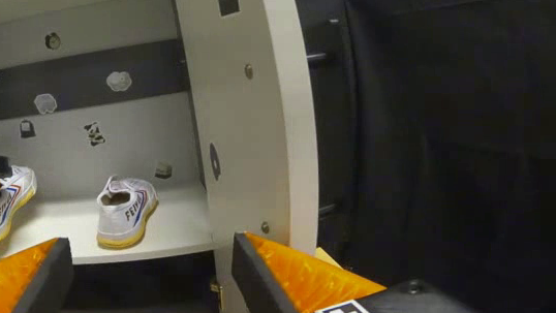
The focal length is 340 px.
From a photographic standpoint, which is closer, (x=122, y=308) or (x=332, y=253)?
(x=122, y=308)

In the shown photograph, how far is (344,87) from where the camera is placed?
107.8 centimetres

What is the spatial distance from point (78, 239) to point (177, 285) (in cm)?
24.8

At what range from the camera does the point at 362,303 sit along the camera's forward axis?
9.3 cm

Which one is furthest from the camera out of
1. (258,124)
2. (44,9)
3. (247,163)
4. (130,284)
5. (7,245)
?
(130,284)

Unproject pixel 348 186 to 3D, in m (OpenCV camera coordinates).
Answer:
(0.263, 0.127, 1.192)

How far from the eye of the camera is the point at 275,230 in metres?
0.17

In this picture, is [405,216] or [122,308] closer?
[122,308]

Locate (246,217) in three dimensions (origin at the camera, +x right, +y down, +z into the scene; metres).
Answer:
(-0.020, 0.048, 0.229)

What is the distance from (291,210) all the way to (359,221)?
3.739 feet

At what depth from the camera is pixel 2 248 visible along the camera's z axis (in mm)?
354

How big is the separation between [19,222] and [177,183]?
1.081ft

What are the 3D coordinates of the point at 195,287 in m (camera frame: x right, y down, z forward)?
(-0.131, 0.293, 0.590)

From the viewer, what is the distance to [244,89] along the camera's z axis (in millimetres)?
178

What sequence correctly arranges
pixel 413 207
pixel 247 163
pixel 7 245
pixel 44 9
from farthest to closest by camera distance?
pixel 413 207 > pixel 44 9 > pixel 7 245 > pixel 247 163

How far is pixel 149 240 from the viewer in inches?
17.05

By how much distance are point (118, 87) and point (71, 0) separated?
0.720 feet

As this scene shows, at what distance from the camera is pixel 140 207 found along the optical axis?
0.46 m

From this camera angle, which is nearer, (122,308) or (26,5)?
(26,5)

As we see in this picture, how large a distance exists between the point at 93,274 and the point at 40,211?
0.662 feet

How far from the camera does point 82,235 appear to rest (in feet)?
1.43

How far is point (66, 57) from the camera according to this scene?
523 millimetres

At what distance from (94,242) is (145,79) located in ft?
1.22
